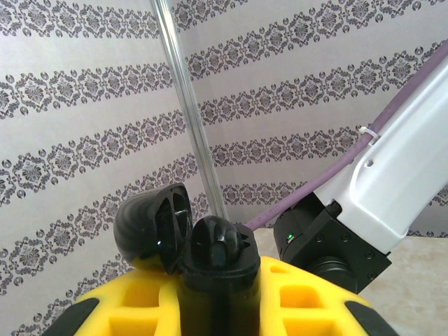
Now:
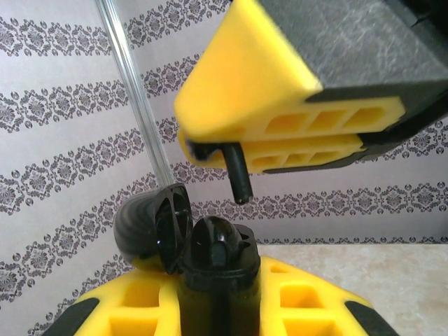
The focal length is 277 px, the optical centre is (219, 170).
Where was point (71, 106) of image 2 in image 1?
[119, 85]
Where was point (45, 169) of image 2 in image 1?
[97, 142]
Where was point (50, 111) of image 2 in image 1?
[103, 89]
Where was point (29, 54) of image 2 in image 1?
[87, 36]
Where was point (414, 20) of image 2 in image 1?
out of view
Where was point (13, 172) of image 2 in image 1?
[70, 142]
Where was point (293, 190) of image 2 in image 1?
hidden
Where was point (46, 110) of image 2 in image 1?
[99, 88]
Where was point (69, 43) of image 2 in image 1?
[121, 27]
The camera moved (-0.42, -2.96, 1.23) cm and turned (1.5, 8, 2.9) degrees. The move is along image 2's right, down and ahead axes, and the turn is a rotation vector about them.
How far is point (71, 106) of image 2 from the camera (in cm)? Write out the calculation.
In image 1: (119, 85)
Lens distortion: small
With the camera's turn undone = (119, 85) rotated by (-1.5, -8, -2.9) degrees = (69, 94)
Disparity in y = 94 - 106 = -12 px
Pixels from centre = 94 - 170 = -76 px
Depth = (focal length · move down - pixels from centre · move ahead) / disparity = (277 · (-2.96) - (-76) · 1.23) / (-12) = (-819.92 - (-93.48)) / (-12) = -726.44 / (-12) = 60.5 cm
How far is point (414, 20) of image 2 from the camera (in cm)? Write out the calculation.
In image 1: out of view, so can't triangulate
Depth ≈ 6.5 cm
